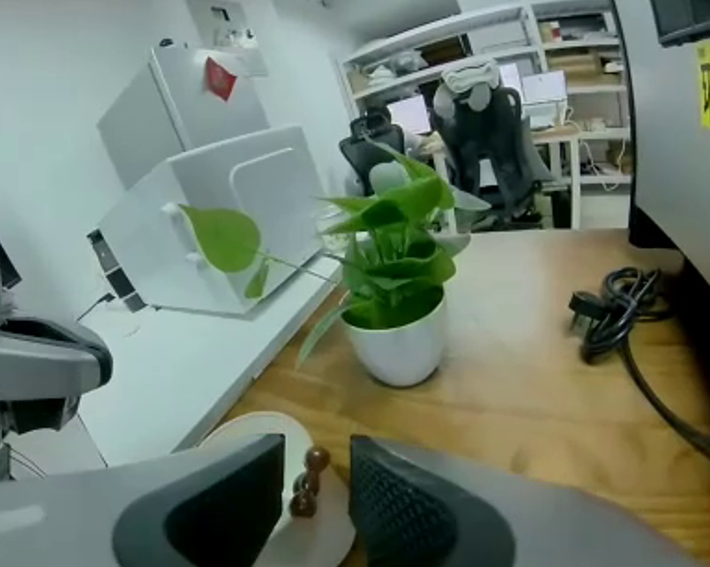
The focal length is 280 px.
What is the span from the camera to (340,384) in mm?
286

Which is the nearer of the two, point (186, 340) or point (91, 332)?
point (91, 332)

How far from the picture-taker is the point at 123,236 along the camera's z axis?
1.526 feet

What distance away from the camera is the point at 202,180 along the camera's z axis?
13.02 inches

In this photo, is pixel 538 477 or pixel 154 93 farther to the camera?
pixel 154 93

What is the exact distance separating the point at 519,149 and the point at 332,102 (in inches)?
75.03

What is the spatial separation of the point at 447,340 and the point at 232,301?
0.988 ft

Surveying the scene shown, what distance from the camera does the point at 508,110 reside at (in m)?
1.282

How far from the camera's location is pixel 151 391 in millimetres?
307

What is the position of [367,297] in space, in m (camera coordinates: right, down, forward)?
(0.012, 0.012, 0.255)

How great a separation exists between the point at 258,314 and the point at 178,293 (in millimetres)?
192

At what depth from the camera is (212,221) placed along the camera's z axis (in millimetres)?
198

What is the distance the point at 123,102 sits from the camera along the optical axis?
778 millimetres

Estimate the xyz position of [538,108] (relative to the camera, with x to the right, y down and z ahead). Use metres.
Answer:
(1.309, -1.232, 1.674)

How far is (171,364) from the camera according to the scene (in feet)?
1.170

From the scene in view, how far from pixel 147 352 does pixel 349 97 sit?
3.241 meters

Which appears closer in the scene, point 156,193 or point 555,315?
point 555,315
